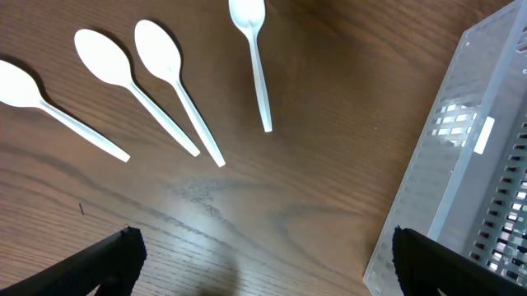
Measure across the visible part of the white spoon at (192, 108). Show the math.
True size ≈ 17.0 cm
Edges: (140, 21), (225, 163)
Size in the image = √((225 − 140)² + (163 − 21)²) = 165 px
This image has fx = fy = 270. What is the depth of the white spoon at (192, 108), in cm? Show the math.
Depth = focal length × true size / size in the image = 270 × 17.0 / 165 = 27.8 cm
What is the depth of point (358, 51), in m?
0.302
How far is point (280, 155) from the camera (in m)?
0.298
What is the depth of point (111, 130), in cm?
28.2
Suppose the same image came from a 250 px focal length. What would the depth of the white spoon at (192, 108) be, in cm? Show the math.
Depth = focal length × true size / size in the image = 250 × 17.0 / 165 = 25.8 cm
